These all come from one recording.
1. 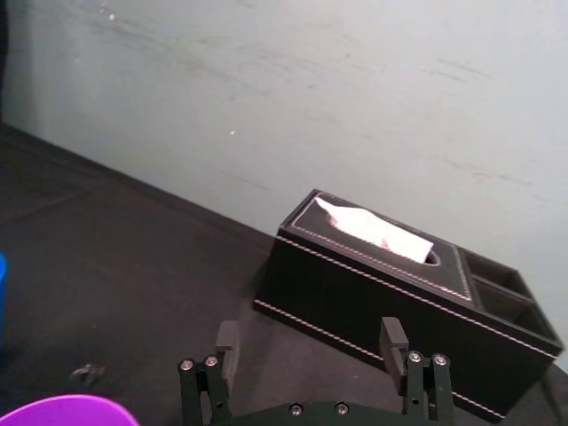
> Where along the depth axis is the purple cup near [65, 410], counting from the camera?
0.142 m
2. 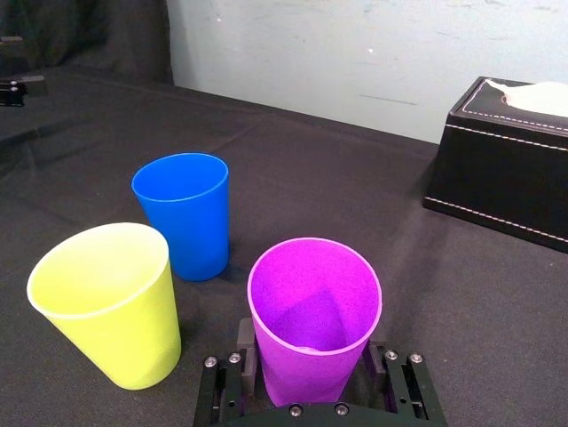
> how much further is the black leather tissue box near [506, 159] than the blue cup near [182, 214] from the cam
0.056 m
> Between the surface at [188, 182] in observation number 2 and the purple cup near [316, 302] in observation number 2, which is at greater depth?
the surface at [188, 182] in observation number 2
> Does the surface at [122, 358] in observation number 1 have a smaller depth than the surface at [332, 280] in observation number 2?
no
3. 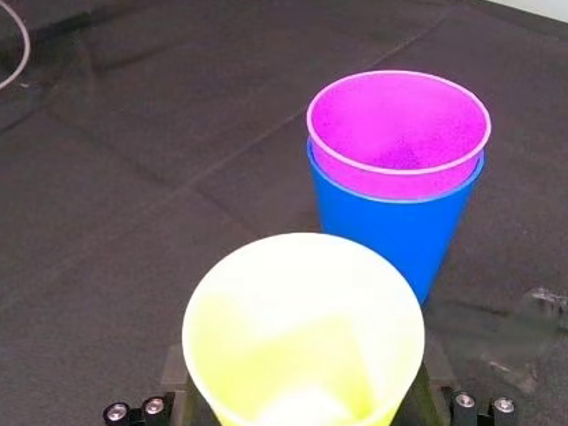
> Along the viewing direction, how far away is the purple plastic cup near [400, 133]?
0.227 m
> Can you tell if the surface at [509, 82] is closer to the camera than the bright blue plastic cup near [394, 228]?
no
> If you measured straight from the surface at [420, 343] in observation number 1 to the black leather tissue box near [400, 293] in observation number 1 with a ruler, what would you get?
0.051 m
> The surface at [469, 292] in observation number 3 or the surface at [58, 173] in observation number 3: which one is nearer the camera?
the surface at [469, 292] in observation number 3
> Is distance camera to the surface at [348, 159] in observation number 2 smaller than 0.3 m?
no
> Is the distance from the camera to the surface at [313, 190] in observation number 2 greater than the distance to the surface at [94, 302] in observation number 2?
yes
